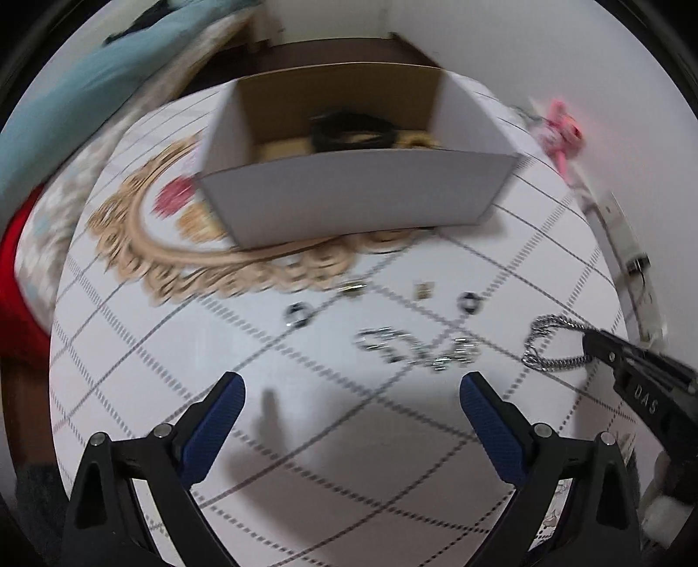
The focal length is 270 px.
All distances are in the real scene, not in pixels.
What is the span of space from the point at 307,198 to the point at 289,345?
0.080 m

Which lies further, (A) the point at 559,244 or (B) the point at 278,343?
(A) the point at 559,244

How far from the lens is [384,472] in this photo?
12.2 cm

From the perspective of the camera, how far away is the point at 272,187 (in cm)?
11.8

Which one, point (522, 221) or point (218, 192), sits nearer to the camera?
point (218, 192)

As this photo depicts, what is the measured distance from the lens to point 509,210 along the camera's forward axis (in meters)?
0.185

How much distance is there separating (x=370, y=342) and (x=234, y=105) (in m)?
0.192

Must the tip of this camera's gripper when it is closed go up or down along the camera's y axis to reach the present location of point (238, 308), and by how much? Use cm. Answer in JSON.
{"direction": "up", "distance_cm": 2.8}

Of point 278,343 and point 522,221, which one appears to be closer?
point 278,343

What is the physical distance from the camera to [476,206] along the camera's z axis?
15.6 centimetres

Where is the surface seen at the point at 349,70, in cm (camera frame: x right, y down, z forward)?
(-0.1, -17.2, 14.9)

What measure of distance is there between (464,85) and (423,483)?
0.875 ft

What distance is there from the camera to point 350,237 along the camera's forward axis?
16.9 cm

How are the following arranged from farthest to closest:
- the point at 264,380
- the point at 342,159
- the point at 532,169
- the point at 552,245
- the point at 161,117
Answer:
the point at 161,117 → the point at 532,169 → the point at 552,245 → the point at 264,380 → the point at 342,159

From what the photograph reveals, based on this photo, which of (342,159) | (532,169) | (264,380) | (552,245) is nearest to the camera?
(342,159)

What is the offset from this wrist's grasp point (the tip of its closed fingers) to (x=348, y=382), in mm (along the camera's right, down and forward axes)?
(-1, 11, 8)

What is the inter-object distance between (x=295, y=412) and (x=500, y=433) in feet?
0.335

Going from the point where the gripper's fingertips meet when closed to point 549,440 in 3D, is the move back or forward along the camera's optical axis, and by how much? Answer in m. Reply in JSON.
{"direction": "back", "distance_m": 0.075}

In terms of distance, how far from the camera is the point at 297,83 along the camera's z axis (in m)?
0.154

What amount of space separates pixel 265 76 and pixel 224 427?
0.221m

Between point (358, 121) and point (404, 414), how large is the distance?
222 millimetres

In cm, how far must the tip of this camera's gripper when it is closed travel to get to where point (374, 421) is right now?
3.4

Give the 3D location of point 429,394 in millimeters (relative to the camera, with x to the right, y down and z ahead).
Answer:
(43, 54, 137)

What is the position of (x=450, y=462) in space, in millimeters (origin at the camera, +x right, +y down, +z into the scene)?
(56, 94, 123)

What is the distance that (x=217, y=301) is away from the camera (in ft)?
0.499

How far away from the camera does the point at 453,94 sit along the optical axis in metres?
0.156

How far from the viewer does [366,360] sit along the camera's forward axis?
0.470 ft
